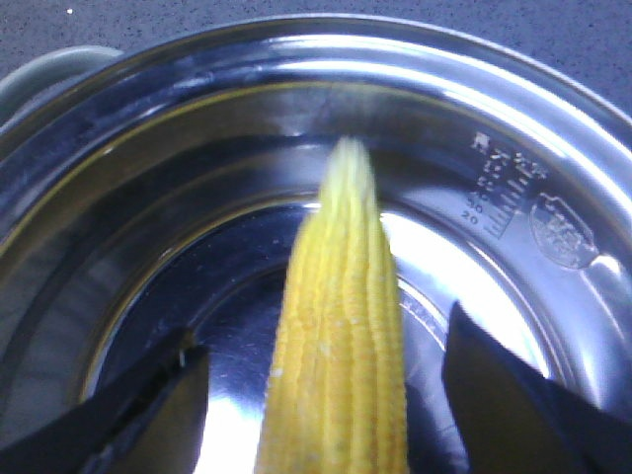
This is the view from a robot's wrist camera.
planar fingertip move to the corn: Right by 0.2 cm; down by 1.9 cm
